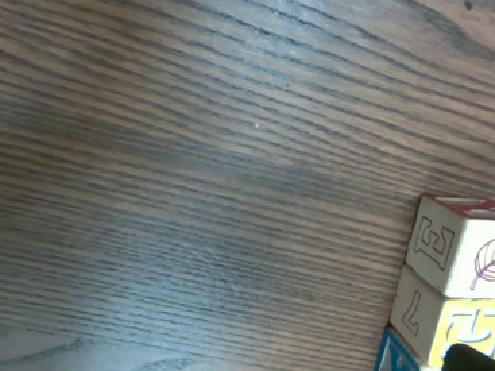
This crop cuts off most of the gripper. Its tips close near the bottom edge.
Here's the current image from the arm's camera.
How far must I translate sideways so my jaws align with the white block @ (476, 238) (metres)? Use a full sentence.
The lateral move that lines the hand up with the white block @ (476, 238) is 0.094 metres to the right.

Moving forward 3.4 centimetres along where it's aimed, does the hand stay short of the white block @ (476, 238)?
Yes.

